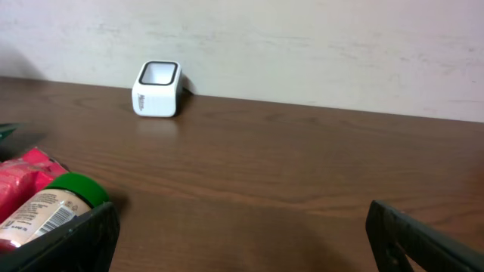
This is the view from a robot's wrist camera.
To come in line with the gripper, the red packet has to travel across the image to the right.
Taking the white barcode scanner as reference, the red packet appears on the left side in the photo.
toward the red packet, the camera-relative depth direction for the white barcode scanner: closer
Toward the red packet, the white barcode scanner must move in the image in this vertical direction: down.
